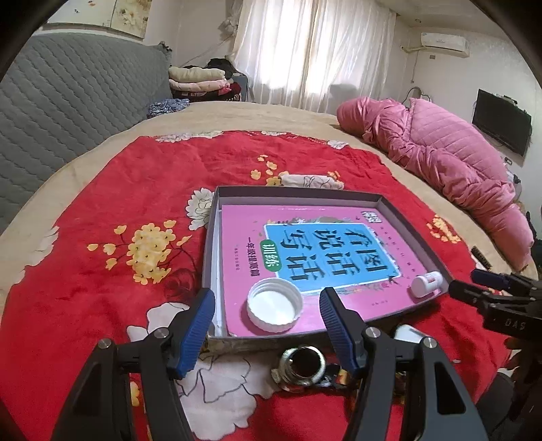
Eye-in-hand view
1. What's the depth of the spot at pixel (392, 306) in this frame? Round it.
20 centimetres
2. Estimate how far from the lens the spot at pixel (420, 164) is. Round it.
63 centimetres
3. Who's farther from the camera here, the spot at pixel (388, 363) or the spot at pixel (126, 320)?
the spot at pixel (126, 320)
